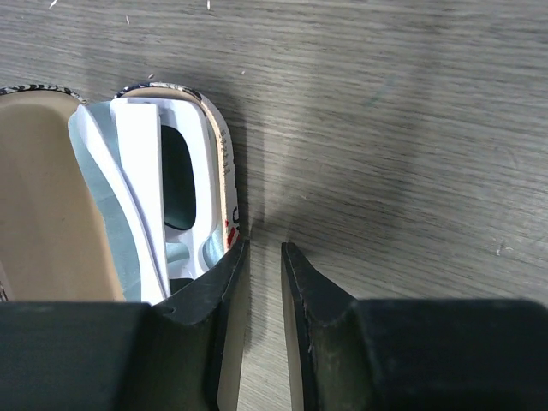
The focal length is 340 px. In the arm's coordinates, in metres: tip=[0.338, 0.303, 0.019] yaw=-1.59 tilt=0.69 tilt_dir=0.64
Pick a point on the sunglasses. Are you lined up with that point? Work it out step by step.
Sunglasses: pixel (141, 171)
Spot straight below the gripper: (270, 244)
Offset right in the image ≈ -0.034 m
Offset up in the image ≈ 0.038 m
Image right, in the arm's axes = (cos(yaw), sin(yaw)) = (cos(-1.59), sin(-1.59)) = (-0.019, -1.000)
Image up, in the arm's axes = (-sin(yaw), cos(yaw)) = (1.000, -0.019)
Move = offset right × image right + offset up × image up = -0.034 × (-0.019, -1.000) + 0.038 × (1.000, -0.019) = (0.039, 0.033) m
Goal = tip + move = (0.338, 0.303) + (0.039, 0.033) = (0.377, 0.336) m
Length of the move = √(0.039² + 0.033²) = 0.051 m
Lined up (within 0.02 m)? 0.051 ≥ 0.02, so no
